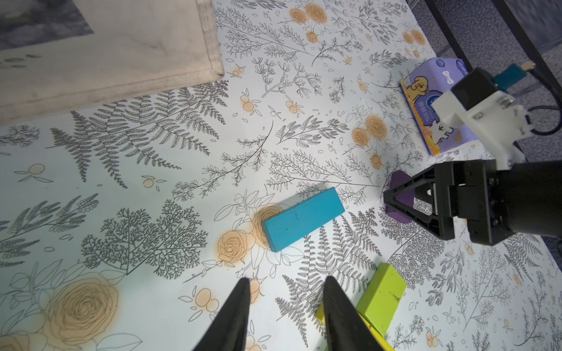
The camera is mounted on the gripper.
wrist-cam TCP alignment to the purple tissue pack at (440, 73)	9 in to the right / 3 in up
